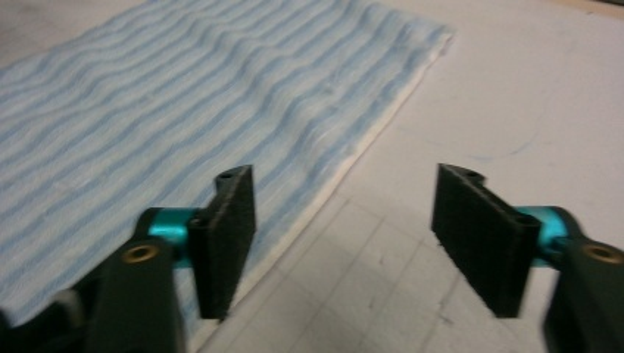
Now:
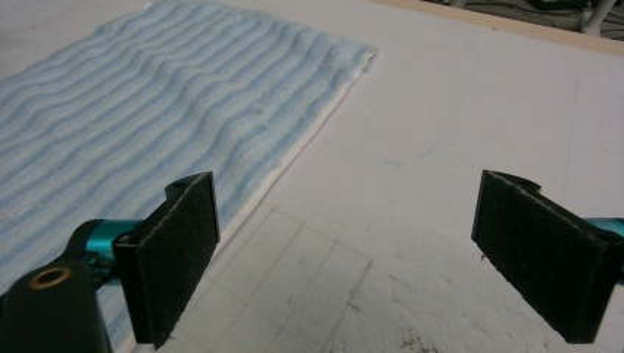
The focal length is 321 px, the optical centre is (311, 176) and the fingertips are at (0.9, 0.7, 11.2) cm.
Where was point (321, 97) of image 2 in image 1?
[396, 79]
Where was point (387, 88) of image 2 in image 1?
[469, 74]
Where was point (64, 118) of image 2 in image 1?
[122, 87]
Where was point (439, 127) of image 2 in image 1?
[531, 121]
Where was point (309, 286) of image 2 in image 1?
[393, 290]
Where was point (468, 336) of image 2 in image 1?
out of view
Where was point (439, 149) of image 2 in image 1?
[532, 146]
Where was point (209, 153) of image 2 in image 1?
[276, 134]
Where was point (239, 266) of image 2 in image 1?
[313, 262]
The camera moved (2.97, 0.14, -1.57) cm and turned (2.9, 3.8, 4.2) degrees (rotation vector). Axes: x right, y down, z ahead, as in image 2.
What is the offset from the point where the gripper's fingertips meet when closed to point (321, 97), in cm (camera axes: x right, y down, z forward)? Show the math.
In image 1: (396, 79)
Lens distortion: small
Corrected for the turn = (396, 79) rotated by (-2.9, -3.8, -4.2) degrees = (366, 93)
Parallax in x = 366 - 321 = 45 px
Pixels from centre = 366 - 311 = 55 px
Depth = (focal length · move right - pixels from centre · move ahead) / parallax = (321 · 2.97 - 55 · (-1.57)) / 45 = (953.37 - (-86.35)) / 45 = 1039.72 / 45 = 23.1 cm
Right of the camera = (x - centre x) · depth / focal length = (321 - 311) · 23.1 / 321 = 0.7 cm
Down from the camera = (y - centre y) · depth / focal length = (97 - 176) · 23.1 / 321 = -5.7 cm
From the fingertips = (right, down, depth) - fingertips = (0.7, -5.7, 23.1) - (0.9, 0.7, 11.2) = (-0.2, -6.4, 11.9) cm
Between the fingers? no
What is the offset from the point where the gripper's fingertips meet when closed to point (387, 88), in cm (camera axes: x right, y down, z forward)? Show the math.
In image 1: (469, 74)
Lens distortion: small
Corrected for the turn = (469, 74) rotated by (-2.9, -3.8, -4.2) degrees = (434, 84)
Parallax in x = 434 - 387 = 47 px
Pixels from centre = 434 - 311 = 123 px
Depth = (focal length · move right - pixels from centre · move ahead) / parallax = (321 · 2.97 - 123 · (-1.57)) / 47 = (953.37 - (-193.11)) / 47 = 1146.48 / 47 = 24.4 cm
Right of the camera = (x - centre x) · depth / focal length = (387 - 311) · 24.4 / 321 = 5.8 cm
Down from the camera = (y - centre y) · depth / focal length = (88 - 176) · 24.4 / 321 = -6.7 cm
From the fingertips = (right, down, depth) - fingertips = (5.8, -6.7, 24.4) - (0.9, 0.7, 11.2) = (4.9, -7.4, 13.2) cm
Between the fingers? no
